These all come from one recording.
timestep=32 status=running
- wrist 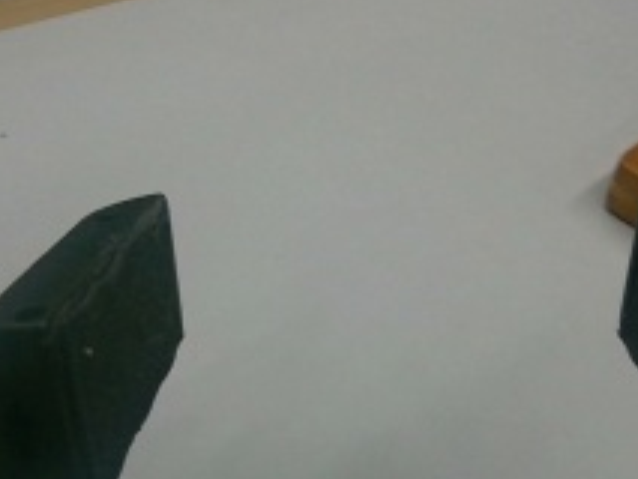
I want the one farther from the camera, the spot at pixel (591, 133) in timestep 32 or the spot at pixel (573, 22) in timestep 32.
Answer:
the spot at pixel (573, 22) in timestep 32
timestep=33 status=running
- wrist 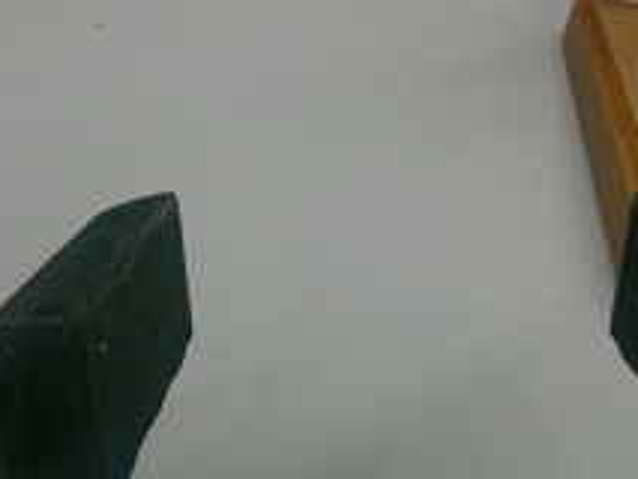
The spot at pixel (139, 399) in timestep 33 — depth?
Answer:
87 millimeters
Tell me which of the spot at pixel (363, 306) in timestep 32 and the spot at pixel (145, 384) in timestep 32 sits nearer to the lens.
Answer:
the spot at pixel (145, 384) in timestep 32
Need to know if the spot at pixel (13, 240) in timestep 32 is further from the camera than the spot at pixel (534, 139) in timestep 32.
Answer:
no
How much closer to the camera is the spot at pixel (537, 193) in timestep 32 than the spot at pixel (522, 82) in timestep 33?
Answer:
36 millimeters
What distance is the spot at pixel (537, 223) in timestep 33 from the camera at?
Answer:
211 millimeters
